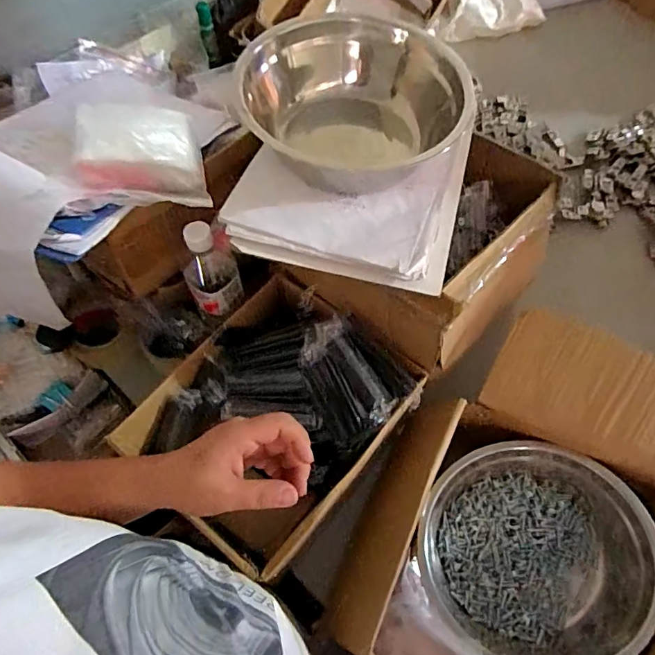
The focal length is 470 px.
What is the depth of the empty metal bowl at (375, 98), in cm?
52.5
